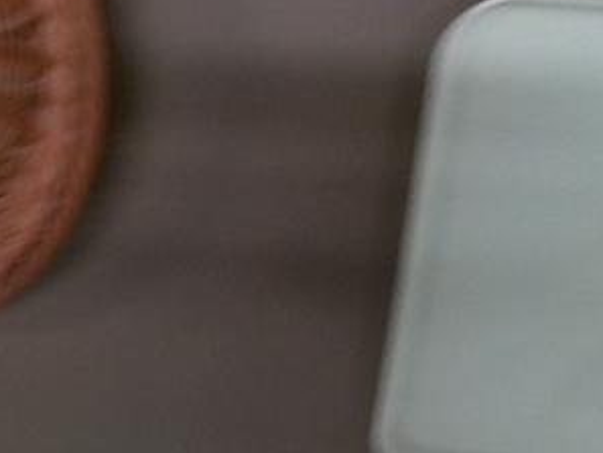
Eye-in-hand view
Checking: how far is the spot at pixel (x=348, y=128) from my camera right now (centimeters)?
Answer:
Looks like 38.7 cm.
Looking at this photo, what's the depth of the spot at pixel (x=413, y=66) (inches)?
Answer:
I'd estimate 14.8 in.
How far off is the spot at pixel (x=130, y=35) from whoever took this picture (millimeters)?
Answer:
Estimated at 372 mm.
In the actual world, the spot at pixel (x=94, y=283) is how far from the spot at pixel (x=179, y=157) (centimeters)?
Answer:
roughly 8.8 cm
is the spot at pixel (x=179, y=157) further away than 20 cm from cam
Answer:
Yes.
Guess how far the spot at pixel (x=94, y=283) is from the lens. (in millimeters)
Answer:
Close to 420 mm.
